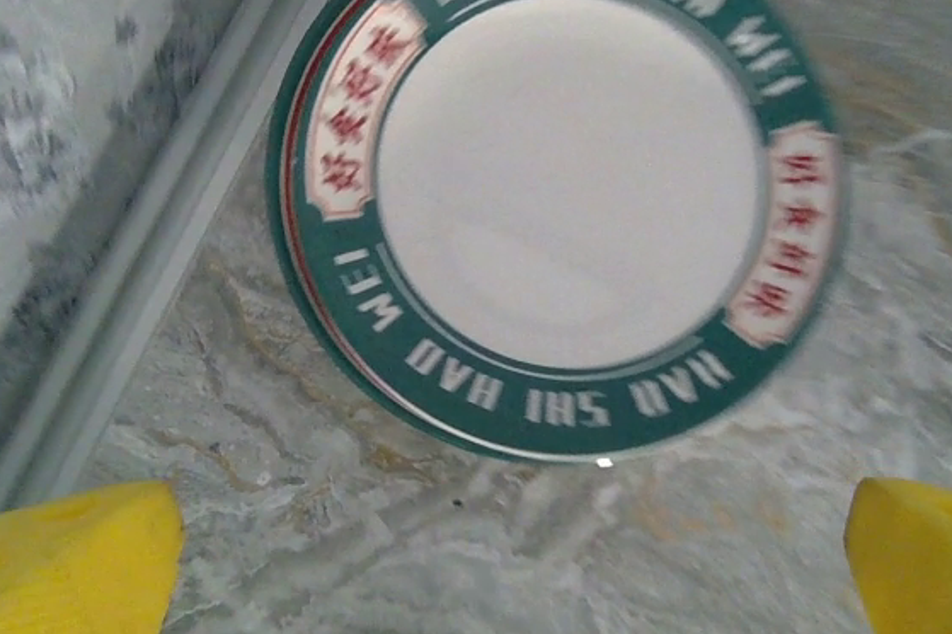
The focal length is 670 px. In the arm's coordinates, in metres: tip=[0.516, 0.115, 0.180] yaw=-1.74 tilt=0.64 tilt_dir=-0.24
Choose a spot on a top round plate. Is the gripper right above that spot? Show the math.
Top round plate: at (557, 193)
Where the gripper would land: (495, 453)
Gap right in the picture ≈ 0.022 m
Gap up in the picture ≈ 0.085 m
Picture right, in the arm's axes = (cos(yaw), sin(yaw)) = (cos(-1.74), sin(-1.74)) = (-0.168, -0.986)
Picture up, in the arm's axes = (-sin(yaw), cos(yaw)) = (0.986, -0.168)
Move = gap right × picture right + gap up × picture up = 0.022 × (-0.168, -0.986) + 0.085 × (0.986, -0.168) = (0.080, -0.036) m
New position = tip + move = (0.516, 0.115) + (0.080, -0.036) = (0.596, 0.079) m
Distance to move = √(0.080² + (-0.036)²) = 0.088 m
Lined up (within 0.02 m)? 0.088 ≥ 0.02, so no
